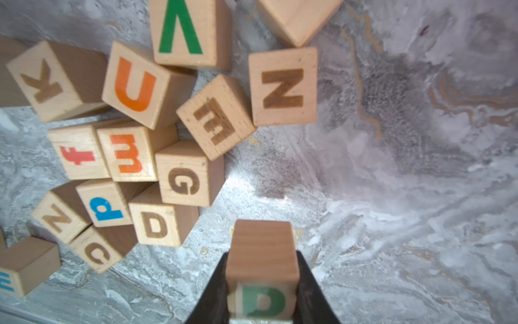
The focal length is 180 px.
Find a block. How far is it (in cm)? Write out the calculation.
Pixel: (283, 71)
Opposite edges: (251, 89), (317, 84)
Apparent size = sqrt((317 - 251)^2 + (89 - 84)^2) = 66 px
True size: about 3.0 cm
Distance from the camera = focal length * true size / apparent size = 180 * 3.0 / 66 = 8.2 cm
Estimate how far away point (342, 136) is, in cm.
11.5
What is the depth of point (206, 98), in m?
0.087
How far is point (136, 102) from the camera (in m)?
0.091
